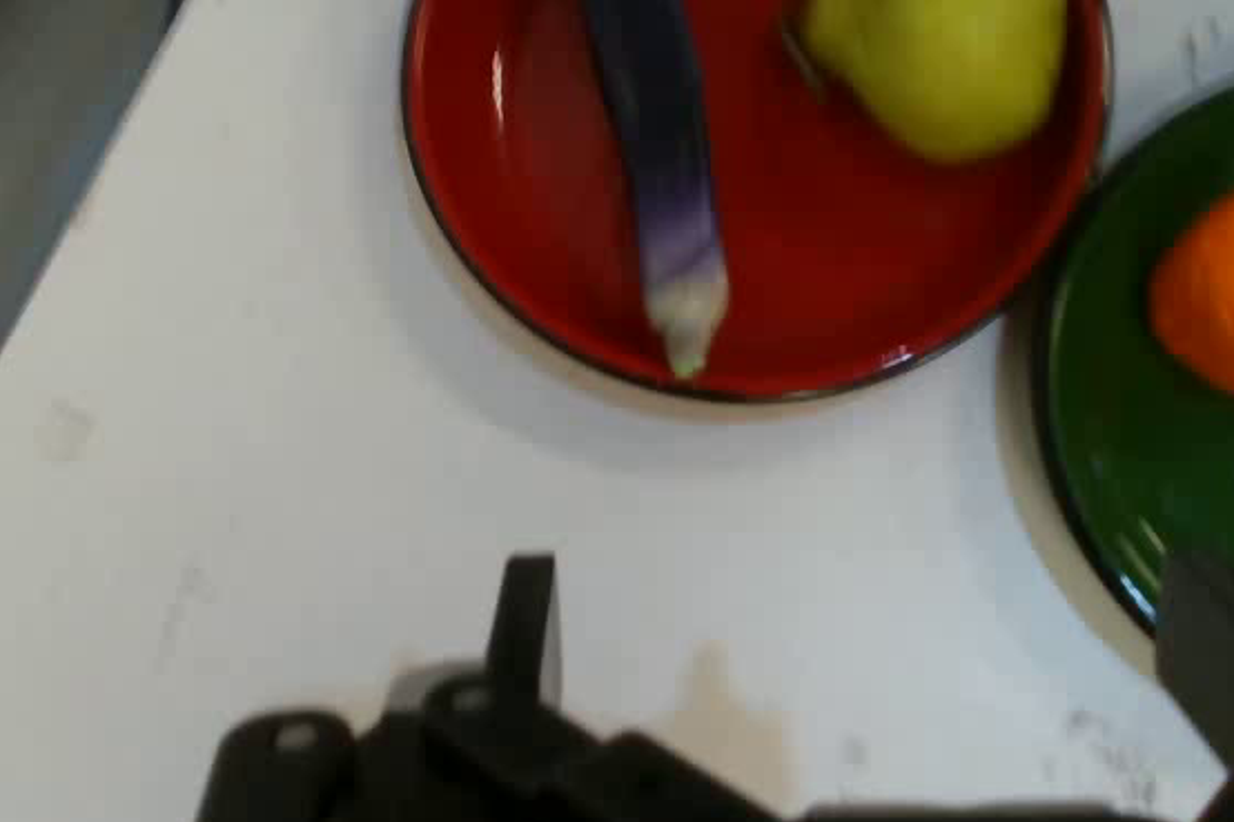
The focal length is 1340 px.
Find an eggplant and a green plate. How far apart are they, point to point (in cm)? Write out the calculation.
Eggplant: at (644, 87), depth ≈ 46.8 cm
Green plate: at (1137, 464), depth ≈ 45.4 cm
Offset across the image ≈ 20.9 cm
Depth offset = 46.8 - 45.4 = 1.4 cm
Distance = sqrt(offset across the image^2 + depth offset^2) = sqrt(20.9^2 + 1.4^2) = 20.9 cm
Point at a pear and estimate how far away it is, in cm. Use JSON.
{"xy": [945, 30], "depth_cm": 43.0}
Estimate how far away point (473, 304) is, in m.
0.496
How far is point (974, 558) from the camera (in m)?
0.458
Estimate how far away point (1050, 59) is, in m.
0.452
